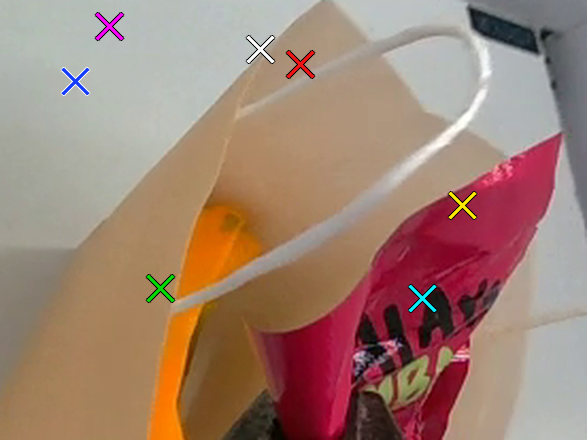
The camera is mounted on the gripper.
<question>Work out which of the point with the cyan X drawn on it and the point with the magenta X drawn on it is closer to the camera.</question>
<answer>point with the cyan X drawn on it</answer>
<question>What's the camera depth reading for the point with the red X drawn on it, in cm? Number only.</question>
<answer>32.7</answer>
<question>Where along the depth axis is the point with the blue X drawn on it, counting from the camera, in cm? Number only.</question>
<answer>55.8</answer>
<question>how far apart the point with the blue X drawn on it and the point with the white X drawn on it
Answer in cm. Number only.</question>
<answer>16.1</answer>
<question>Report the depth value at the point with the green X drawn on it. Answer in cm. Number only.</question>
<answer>24.7</answer>
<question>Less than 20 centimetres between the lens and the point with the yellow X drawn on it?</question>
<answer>Yep</answer>
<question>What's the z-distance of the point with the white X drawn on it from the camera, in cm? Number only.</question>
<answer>66.4</answer>
